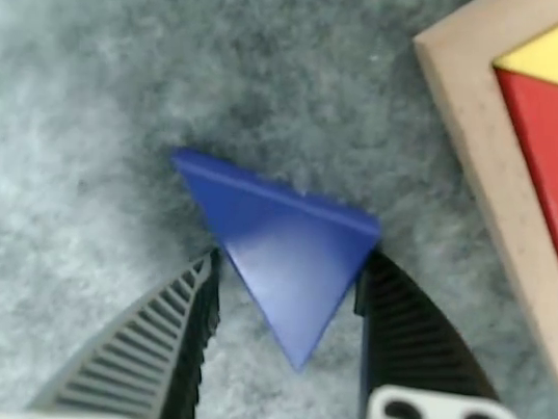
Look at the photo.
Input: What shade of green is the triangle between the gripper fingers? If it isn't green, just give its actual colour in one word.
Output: Blue
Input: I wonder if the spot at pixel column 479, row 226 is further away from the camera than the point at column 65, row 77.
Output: yep
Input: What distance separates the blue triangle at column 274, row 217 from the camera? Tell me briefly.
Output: It's 4.4 inches away.
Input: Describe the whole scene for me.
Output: A glossy blue triangle lies on a mottled grey surface, with the dark, ridged fingers of a gripper on either side of it. At the right is part of a light wooden frame holding yellow and red pieces.
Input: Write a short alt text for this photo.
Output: A blue triangular piece sits between two ridged gripper fingers on a mottled grey surface.
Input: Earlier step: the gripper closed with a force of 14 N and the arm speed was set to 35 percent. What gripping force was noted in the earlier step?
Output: The gripping force noted was 14 N.
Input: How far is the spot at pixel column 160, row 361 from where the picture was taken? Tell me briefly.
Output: I'd say 3.5 inches.
